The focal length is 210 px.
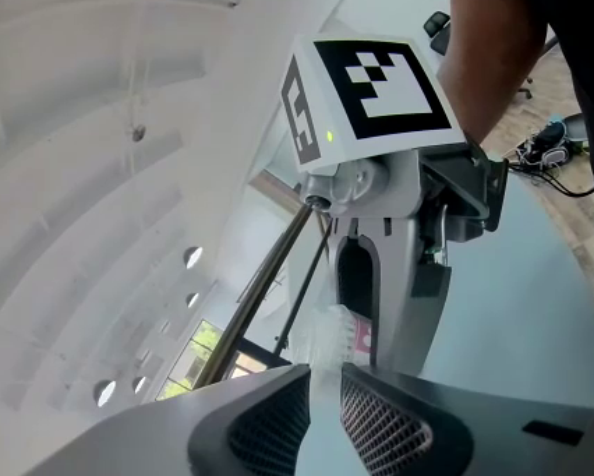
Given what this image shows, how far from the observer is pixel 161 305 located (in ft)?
16.72

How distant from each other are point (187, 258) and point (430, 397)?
15.135 feet

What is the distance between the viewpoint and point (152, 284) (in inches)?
181.42

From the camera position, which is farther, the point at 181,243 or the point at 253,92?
the point at 181,243

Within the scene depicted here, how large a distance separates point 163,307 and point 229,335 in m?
5.81

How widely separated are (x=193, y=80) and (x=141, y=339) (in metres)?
5.88

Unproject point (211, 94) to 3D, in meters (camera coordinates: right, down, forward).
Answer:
(-1.417, -2.330, 3.036)

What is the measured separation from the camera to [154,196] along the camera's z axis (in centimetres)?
373.6

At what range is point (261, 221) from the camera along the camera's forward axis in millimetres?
4967

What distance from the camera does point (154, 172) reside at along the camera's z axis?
3441 millimetres

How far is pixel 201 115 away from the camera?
3292 mm

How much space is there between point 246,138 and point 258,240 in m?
2.49

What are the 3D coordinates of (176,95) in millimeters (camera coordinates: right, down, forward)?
(-1884, -2204, 2781)

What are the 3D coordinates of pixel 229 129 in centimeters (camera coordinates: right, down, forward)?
(-119.6, -190.1, 348.1)

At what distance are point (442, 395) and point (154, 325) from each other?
6.76 meters

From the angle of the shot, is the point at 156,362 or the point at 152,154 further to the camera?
the point at 156,362

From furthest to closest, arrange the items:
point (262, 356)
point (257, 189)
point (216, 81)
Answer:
point (257, 189), point (216, 81), point (262, 356)

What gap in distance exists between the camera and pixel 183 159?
3.91m

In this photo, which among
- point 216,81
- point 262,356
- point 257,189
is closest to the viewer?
point 262,356

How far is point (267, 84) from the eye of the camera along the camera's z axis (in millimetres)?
2929

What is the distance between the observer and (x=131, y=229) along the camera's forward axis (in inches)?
139.28

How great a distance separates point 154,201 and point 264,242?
2.62 metres
